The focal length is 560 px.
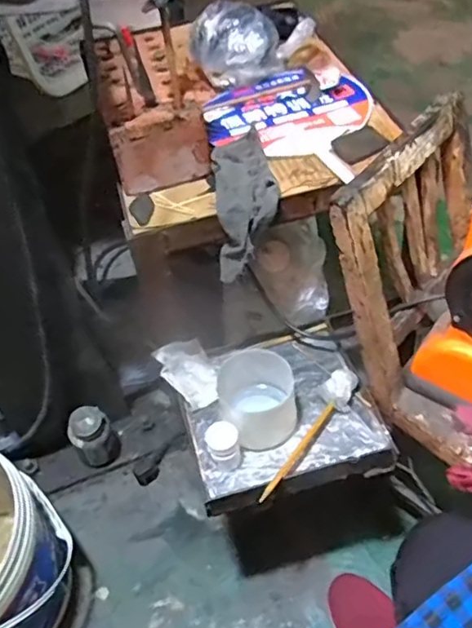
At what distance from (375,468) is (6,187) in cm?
52.3

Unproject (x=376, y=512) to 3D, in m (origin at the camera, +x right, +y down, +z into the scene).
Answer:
(0.222, 0.313, 0.877)

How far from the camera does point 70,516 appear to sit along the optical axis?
3.015ft

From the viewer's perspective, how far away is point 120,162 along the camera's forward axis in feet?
2.108

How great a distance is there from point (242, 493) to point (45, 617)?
375 mm

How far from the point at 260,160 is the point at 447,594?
494 mm

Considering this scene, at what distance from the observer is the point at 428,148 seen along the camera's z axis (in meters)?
0.619

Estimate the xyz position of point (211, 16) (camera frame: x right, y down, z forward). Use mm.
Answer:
(-34, -419, 806)

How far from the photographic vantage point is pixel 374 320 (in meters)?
0.612

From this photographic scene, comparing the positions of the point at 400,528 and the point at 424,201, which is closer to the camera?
the point at 424,201

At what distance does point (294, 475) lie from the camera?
0.637 m

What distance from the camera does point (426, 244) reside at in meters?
0.692

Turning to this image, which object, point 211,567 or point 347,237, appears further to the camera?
point 211,567

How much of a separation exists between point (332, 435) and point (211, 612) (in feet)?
1.150

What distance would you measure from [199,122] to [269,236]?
0.214 meters

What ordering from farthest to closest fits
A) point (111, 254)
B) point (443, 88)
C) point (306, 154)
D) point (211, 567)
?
point (443, 88)
point (211, 567)
point (111, 254)
point (306, 154)

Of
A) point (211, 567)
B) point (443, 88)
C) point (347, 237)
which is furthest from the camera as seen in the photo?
point (443, 88)

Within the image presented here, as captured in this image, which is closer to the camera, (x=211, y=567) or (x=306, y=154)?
(x=306, y=154)

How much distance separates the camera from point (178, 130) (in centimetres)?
63.3

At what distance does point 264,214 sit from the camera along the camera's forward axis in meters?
0.634

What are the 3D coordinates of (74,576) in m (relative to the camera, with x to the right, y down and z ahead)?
(-0.251, 0.409, 0.869)

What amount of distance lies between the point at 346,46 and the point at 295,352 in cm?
174.4

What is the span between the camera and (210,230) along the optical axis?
2.074 ft
